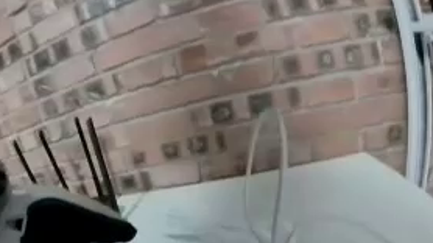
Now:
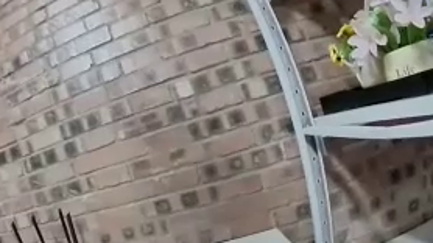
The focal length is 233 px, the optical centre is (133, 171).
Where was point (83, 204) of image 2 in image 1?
[108, 112]
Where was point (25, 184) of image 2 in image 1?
[29, 92]
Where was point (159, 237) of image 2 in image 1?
[213, 156]
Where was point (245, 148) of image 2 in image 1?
[336, 40]
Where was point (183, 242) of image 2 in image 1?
[245, 163]
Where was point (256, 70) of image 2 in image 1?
out of view
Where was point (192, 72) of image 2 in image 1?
out of view
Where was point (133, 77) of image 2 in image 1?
out of view
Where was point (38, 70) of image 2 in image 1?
out of view
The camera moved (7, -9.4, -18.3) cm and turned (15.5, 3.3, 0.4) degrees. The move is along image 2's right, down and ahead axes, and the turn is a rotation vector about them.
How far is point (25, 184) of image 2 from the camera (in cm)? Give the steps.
Match in image 1: (29, 92)
Lens distortion: too large to triangulate
Depth ~ 76.9 cm
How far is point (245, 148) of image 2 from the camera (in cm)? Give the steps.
Match in image 1: (336, 40)
Lens distortion: too large to triangulate
Depth ~ 59.6 cm
